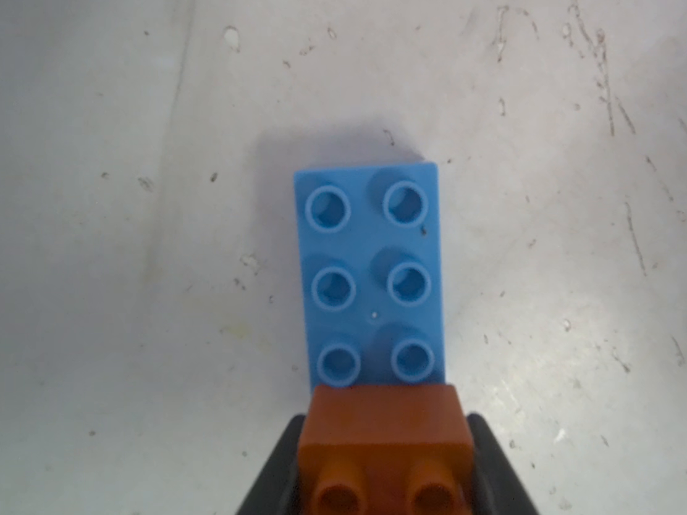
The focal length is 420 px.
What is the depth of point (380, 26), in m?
0.104
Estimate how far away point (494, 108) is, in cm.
10.7
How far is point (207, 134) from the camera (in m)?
0.106
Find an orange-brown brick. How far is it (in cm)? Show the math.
Location: (385, 447)
Edge pixels: (298, 458), (472, 458)
Size in the image = 472 - 298 = 174 px
Real size ≈ 3.1 cm
Depth = focal length * real size / size in the image = 420 * 3.1 / 174 = 7.5 cm
